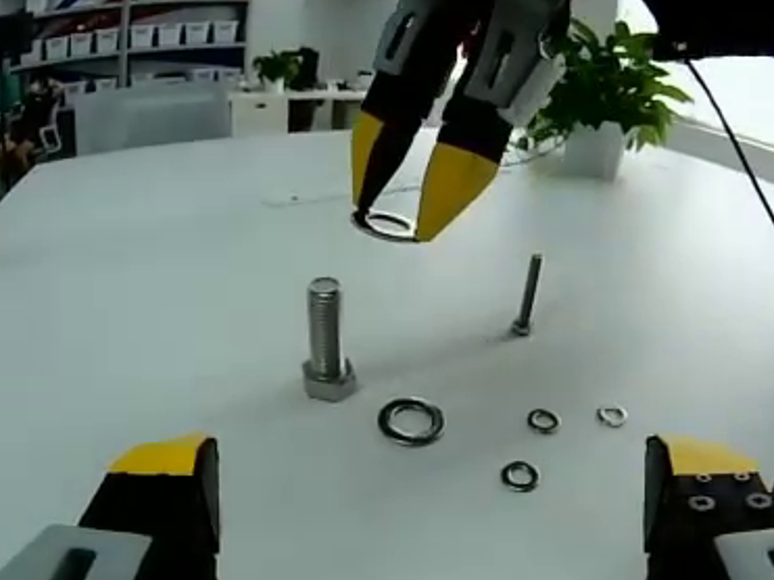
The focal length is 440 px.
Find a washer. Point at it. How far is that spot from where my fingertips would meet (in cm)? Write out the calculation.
Where the fingertips would meet: at (430, 458), depth ≈ 11.6 cm
Washer: at (397, 407), depth ≈ 23.7 cm
Ahead = object depth - fingertip depth = 23.7 - 11.6 = 12.1 cm
Right of the fingertips ≈ -1.5 cm
Down from the fingertips ≈ 2.9 cm
Distance = √(ahead² + right² + down²) = √(12.1² + (-1.5)² + 2.9²) = 12.5 cm
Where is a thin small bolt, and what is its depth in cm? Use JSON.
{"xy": [522, 326], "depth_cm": 31.9}
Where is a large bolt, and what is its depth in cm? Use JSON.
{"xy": [326, 376], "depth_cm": 23.7}
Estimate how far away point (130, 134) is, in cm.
96.2
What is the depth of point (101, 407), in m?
0.196
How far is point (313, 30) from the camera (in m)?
5.558
